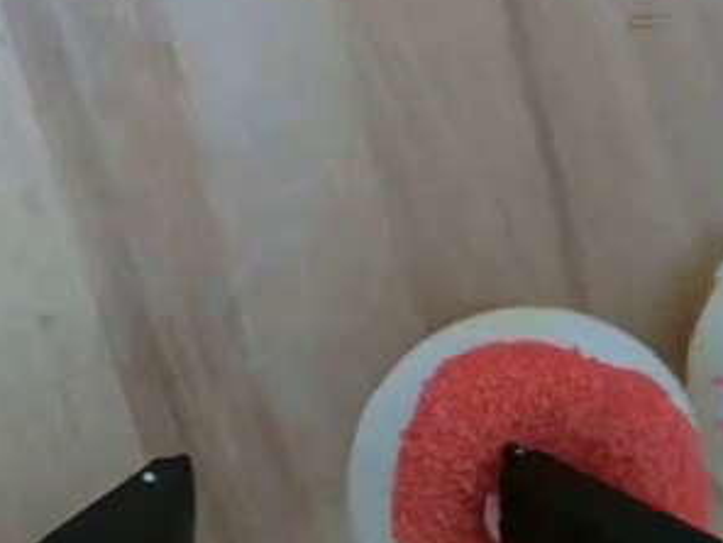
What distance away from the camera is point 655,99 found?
4.93 inches

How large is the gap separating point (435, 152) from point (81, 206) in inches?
2.10

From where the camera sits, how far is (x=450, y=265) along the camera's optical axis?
12.2 cm

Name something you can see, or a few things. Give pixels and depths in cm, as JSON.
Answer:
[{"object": "small red donut", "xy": [453, 448], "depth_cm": 10.5}]

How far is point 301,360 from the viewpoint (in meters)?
0.12

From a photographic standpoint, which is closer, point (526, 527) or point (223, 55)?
point (526, 527)

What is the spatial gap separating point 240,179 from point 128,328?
0.092 ft

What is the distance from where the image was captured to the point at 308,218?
119 mm

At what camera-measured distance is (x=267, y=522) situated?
11.9 cm

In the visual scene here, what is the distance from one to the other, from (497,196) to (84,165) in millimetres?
62

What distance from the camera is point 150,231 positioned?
0.12 m

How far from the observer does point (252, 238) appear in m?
0.12

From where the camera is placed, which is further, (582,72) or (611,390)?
(582,72)

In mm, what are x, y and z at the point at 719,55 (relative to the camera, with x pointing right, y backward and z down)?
(52, -126, -32)

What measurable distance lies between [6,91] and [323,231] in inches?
2.01

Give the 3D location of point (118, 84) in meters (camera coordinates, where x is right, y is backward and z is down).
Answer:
(-0.036, -0.115, -0.027)

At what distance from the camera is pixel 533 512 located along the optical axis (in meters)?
0.09
